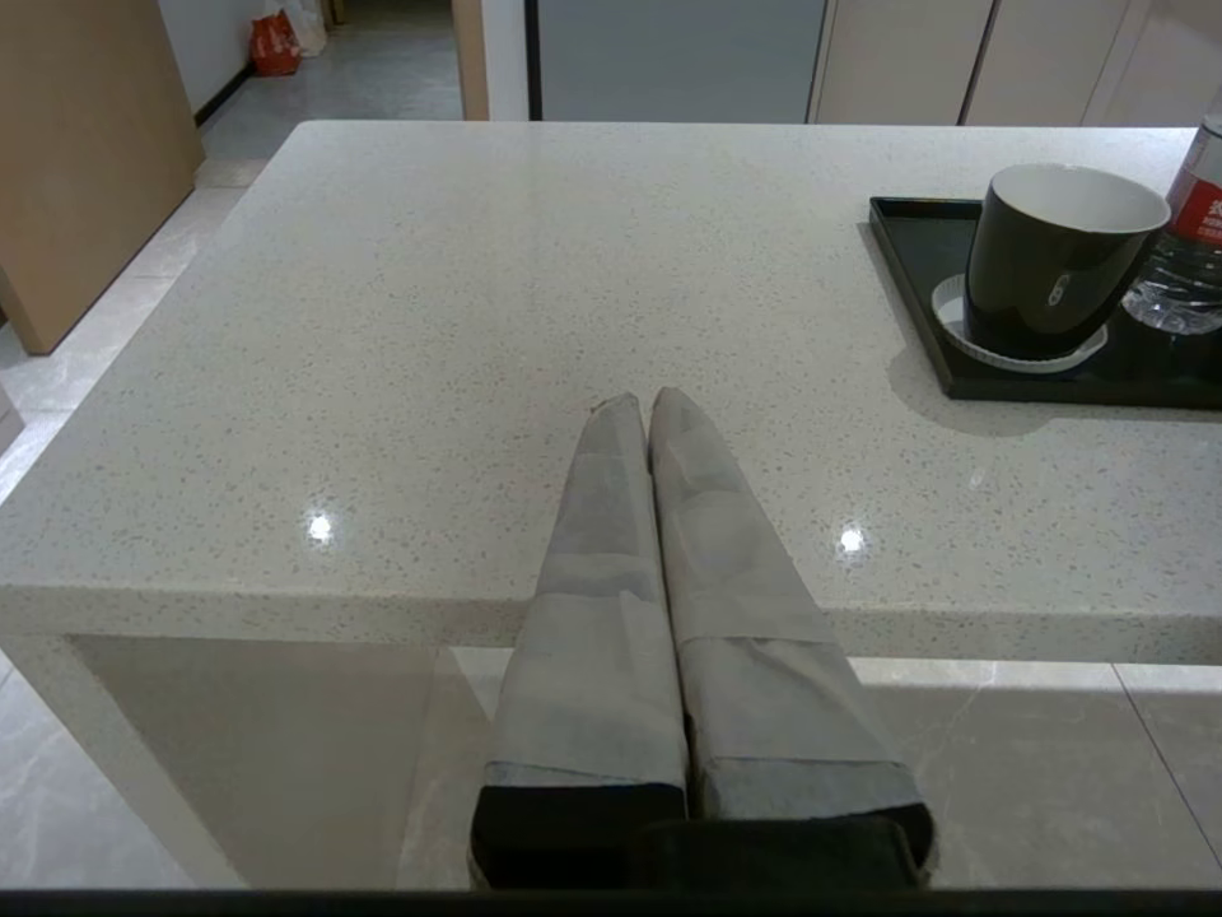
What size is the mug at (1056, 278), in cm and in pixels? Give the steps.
True span ~ 11.4 cm
Edges: (1034, 358), (1088, 168)
Span in the image = sqrt((1088 - 1034)**2 + (358 - 168)**2) = 198 px
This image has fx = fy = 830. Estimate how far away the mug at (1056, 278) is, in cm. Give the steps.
Depth = focal length * true span / span in the image = 830 * 11.4 / 198 = 47.8 cm
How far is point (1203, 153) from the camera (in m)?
0.475
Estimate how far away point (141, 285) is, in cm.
214.6
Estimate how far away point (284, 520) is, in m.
0.402
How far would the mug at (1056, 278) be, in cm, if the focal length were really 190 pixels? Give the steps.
Depth = focal length * true span / span in the image = 190 * 11.4 / 198 = 10.9 cm
